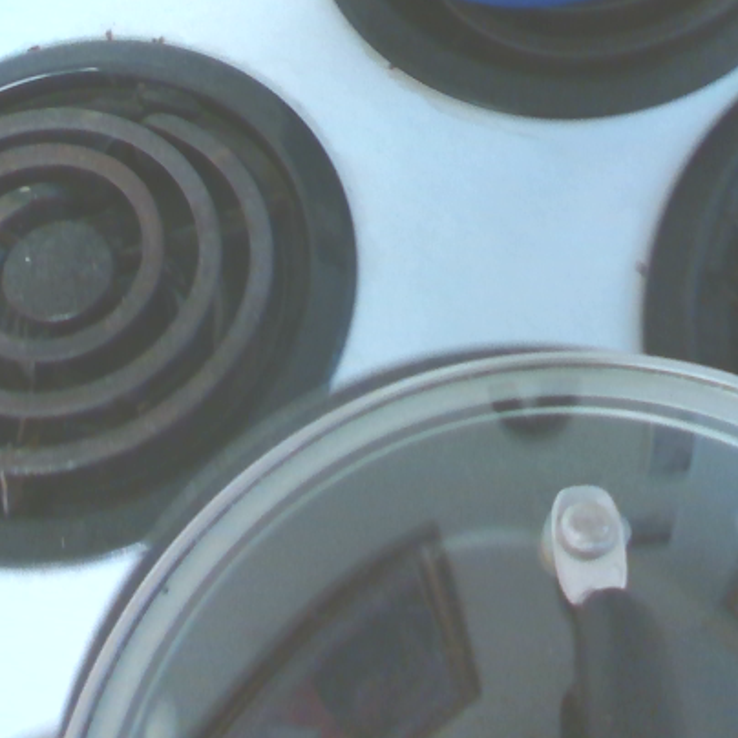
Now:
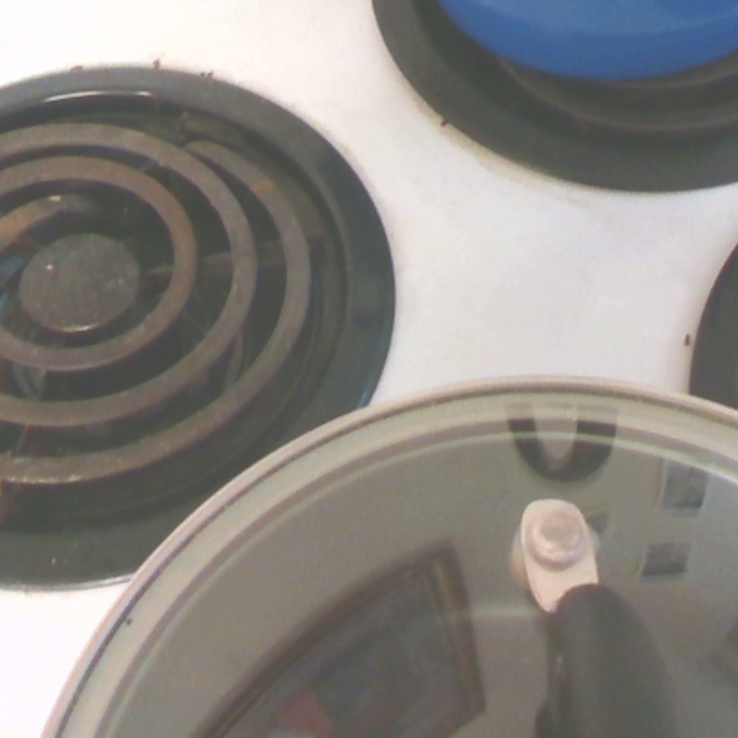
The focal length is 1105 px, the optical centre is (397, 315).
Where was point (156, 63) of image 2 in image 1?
[108, 33]
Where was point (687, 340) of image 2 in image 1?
[640, 268]
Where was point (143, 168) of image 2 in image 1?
[105, 148]
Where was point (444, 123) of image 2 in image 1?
[391, 66]
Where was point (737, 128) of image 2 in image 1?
[680, 43]
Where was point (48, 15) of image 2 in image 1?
out of view
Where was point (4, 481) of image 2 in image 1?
[8, 474]
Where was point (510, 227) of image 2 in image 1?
[463, 168]
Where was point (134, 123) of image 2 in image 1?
[91, 101]
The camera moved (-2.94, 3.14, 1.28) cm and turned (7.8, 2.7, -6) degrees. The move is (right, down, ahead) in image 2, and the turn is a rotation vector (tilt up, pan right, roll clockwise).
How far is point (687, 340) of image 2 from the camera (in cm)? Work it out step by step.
In image 1: (640, 268)
Lens distortion: small
Corrected for the turn = (640, 268) rotated by (-7.8, -2.7, 6) degrees = (583, 441)
Parallax in x = 583 - 687 = -104 px
Pixels from centre = 583 - 397 = 186 px
Depth = (focal length * move right - pixels from centre * move ahead) / parallax = (1105 * (-2.94) - 186 * 1.28) / (-104) = (-3248.7 - 238.08) / (-104) = -3486.78 / (-104) = 33.5 cm
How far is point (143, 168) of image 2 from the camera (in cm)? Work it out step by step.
In image 1: (105, 148)
Lens distortion: small
Corrected for the turn = (105, 148) rotated by (-7.8, -2.7, 6) degrees = (64, 266)
Parallax in y = 266 - 168 = 98 px
Pixels from centre = 266 - 315 = -49 px
Depth = (focal length * move down - pixels from centre * move ahead) / parallax = (1105 * 3.14 - (-49) * 1.28) / 98 = (3469.7 - (-62.72)) / 98 = 3532.42 / 98 = 36.0 cm
